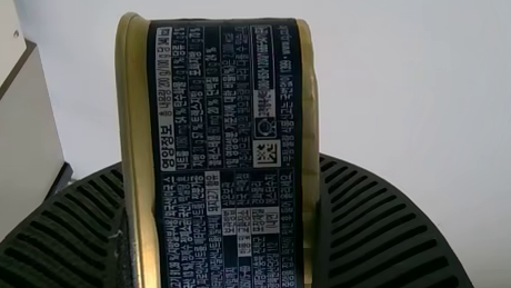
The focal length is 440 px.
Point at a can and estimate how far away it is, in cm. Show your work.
Pixel: (217, 96)
Opposite edges: (125, 185), (318, 170)
Apparent span = √((318 - 125)² + (185 - 170)²) = 194 px
Actual span ≈ 4.6 cm
Distance = focal length × actual span / apparent span = 440 × 4.6 / 194 = 10.4 cm
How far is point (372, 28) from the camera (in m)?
0.686
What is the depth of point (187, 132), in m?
0.101
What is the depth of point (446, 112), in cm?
82.4
